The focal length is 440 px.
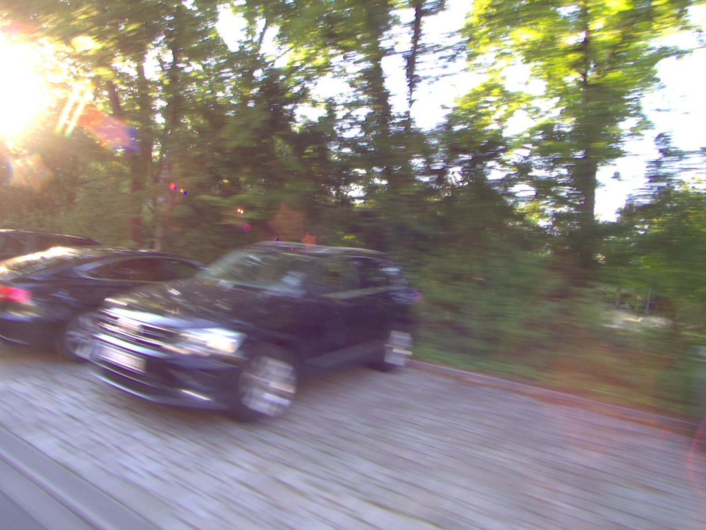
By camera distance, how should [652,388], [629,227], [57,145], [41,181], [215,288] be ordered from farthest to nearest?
[41,181]
[57,145]
[629,227]
[652,388]
[215,288]

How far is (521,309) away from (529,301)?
0.18 m

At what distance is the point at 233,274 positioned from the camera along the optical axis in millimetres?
4730

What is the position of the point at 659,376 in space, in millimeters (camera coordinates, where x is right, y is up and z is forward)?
(4050, -1421, 5858)

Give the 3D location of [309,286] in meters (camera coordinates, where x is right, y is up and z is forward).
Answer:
(-0.44, -0.21, 4.31)

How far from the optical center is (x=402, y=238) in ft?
29.6

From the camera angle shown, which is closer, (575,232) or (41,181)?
(575,232)

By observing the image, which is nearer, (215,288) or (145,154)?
(215,288)

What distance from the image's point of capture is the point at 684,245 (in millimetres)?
8363

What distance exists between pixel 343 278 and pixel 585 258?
556cm

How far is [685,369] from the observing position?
6045mm

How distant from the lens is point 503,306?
7266 millimetres

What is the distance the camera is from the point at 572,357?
6.25m

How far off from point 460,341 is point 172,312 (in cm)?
512

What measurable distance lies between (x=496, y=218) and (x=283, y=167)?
509 cm

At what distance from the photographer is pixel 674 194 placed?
7.41 m

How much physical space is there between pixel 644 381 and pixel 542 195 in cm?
339

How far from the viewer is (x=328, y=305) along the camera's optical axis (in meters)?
4.58

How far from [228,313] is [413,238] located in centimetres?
596

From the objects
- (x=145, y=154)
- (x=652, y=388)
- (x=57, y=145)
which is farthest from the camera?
(x=57, y=145)

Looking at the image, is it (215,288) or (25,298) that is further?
(25,298)

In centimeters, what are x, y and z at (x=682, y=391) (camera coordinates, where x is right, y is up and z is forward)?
(417, -155, 561)

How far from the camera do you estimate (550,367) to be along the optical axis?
248 inches
